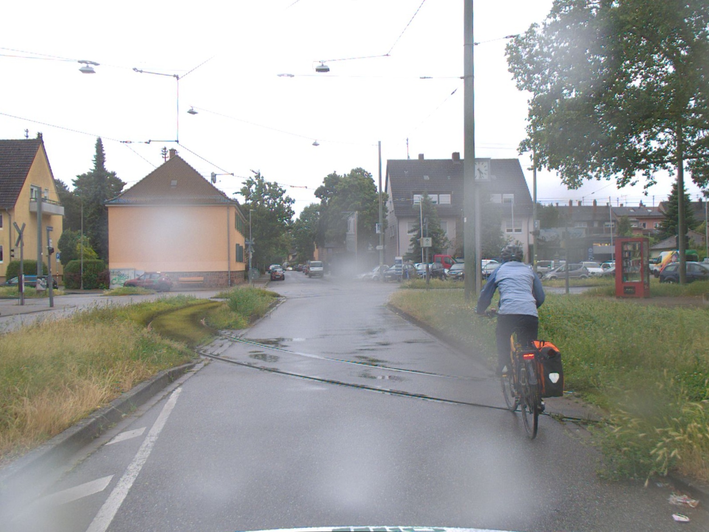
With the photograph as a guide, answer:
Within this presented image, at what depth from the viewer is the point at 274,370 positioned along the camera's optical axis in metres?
10.7

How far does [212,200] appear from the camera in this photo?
60040 mm

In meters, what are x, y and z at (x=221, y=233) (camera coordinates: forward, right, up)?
(59.97, -11.19, 2.56)

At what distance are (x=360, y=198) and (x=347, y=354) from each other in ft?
217

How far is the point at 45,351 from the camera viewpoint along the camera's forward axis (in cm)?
896

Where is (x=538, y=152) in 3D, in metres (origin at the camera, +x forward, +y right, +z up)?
(28.88, 7.41, 4.35)

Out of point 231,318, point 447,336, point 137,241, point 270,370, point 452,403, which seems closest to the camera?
point 452,403

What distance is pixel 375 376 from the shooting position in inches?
389

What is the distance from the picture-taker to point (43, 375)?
25.1 ft

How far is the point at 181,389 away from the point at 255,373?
4.63 feet

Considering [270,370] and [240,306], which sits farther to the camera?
[240,306]

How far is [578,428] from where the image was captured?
6147 millimetres

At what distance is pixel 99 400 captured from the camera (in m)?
7.04

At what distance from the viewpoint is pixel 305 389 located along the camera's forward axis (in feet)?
29.2

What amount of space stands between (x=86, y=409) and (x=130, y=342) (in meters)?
3.43

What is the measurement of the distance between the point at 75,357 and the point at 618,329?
7.47 m

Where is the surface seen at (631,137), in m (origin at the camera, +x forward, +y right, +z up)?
(30.19, 11.66, 5.16)

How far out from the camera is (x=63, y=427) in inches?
239

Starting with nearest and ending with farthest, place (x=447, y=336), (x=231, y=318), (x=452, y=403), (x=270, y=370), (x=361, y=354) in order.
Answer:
(x=452, y=403) < (x=270, y=370) < (x=361, y=354) < (x=447, y=336) < (x=231, y=318)

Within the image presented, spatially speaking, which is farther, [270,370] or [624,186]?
[624,186]

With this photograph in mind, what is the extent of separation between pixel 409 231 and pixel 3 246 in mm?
39647

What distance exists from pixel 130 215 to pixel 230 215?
817 centimetres

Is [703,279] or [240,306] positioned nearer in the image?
[240,306]
